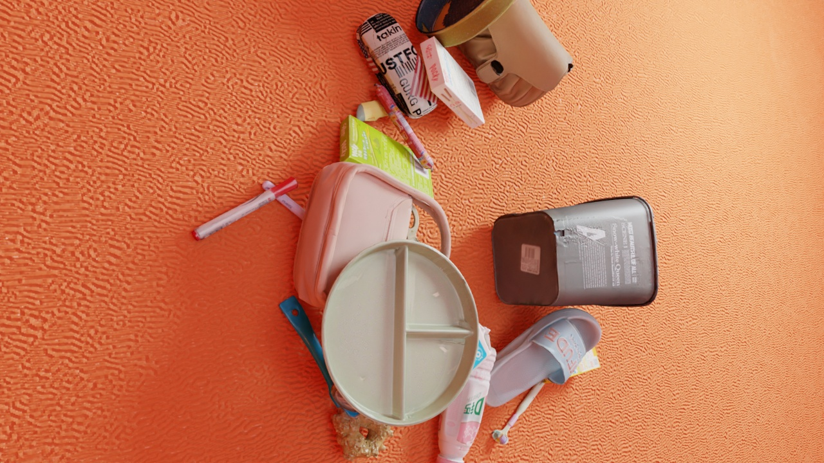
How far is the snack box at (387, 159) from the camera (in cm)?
86.2
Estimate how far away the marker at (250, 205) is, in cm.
73.6
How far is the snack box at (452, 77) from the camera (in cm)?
92.3
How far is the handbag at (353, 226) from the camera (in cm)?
80.7
